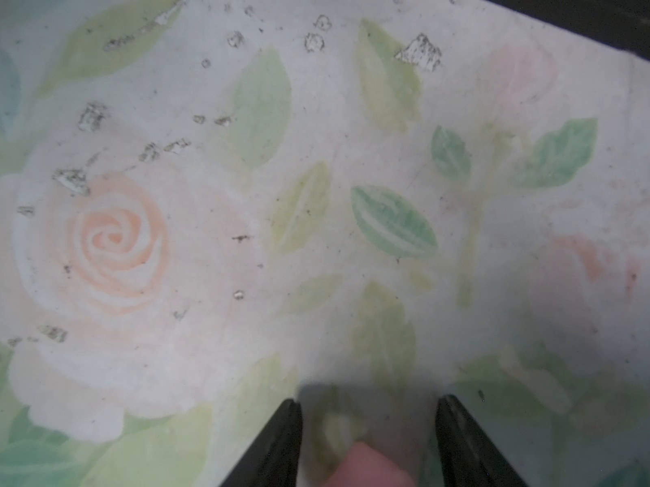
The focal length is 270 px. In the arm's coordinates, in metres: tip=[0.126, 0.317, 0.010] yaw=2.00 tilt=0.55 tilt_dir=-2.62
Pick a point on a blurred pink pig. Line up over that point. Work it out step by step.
Blurred pink pig: at (369, 466)
Spot straight below the gripper: (362, 405)
Error right in the picture ≈ 0.002 m
Error up in the picture ≈ -0.019 m
Picture right, in the arm's axes = (cos(yaw), sin(yaw)) = (cos(2.00), sin(2.00)) = (-0.416, 0.909)
Picture up, in the arm's axes = (-sin(yaw), cos(yaw)) = (-0.909, -0.416)
Move = error right × picture right + error up × picture up = 0.002 × (-0.416, 0.909) + (-0.019) × (-0.909, -0.416) = (0.016, 0.010) m
Target = tip + move = (0.126, 0.317) + (0.016, 0.010) = (0.142, 0.327) m
Distance to move = √(0.016² + 0.010²) = 0.019 m
Lined up already (within 0.02 m)? 0.019 < 0.02, so yes
